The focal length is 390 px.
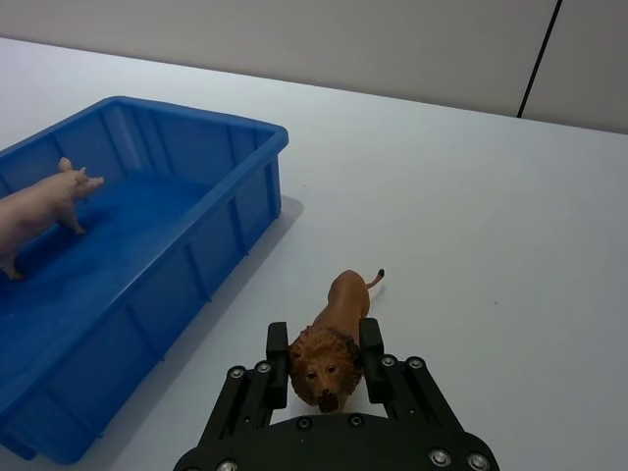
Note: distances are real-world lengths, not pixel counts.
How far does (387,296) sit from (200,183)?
0.20m

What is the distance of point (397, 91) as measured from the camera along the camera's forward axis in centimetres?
48.0

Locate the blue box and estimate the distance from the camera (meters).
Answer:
(196, 113), 0.307 meters

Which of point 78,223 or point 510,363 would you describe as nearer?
point 510,363

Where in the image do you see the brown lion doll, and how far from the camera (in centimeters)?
(342, 304), 18.1 centimeters

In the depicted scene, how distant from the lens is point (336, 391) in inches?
5.86

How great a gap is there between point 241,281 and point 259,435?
168mm

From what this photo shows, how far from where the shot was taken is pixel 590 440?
18.7 cm

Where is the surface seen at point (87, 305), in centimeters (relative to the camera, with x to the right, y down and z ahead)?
(-14.8, 4.6, 25.4)

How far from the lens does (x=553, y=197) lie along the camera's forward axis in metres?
0.33

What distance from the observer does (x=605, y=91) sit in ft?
1.27

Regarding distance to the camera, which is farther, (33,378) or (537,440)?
(537,440)

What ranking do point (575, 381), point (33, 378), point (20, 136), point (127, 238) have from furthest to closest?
point (20, 136) → point (127, 238) → point (575, 381) → point (33, 378)

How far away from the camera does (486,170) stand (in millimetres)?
358

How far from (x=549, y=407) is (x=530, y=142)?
28.1cm

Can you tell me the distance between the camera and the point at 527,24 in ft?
1.25

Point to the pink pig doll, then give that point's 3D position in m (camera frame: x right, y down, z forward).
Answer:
(39, 211), at (-0.186, -0.017, 0.261)

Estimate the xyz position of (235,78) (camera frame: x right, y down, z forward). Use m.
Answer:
(-0.106, -0.216, 0.528)

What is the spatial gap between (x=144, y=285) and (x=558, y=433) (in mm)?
217

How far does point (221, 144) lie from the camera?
0.31m
